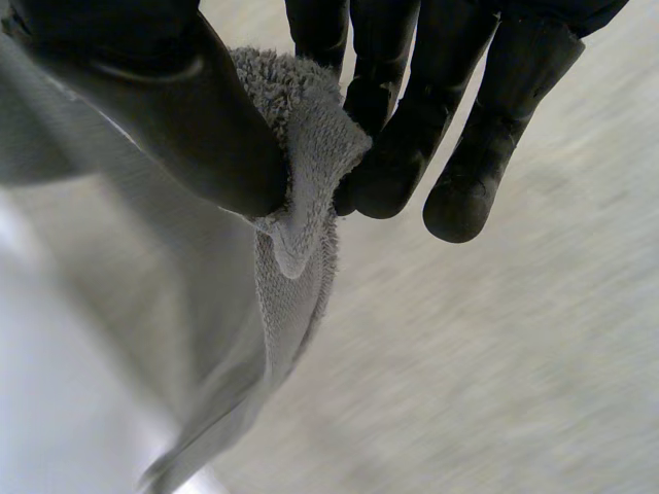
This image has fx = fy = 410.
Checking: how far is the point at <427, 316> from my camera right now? ~48.5 cm
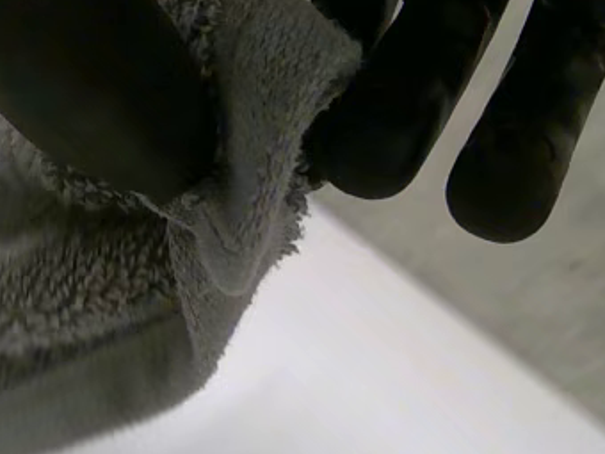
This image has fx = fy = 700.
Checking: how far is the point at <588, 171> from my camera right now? ~62.0 cm
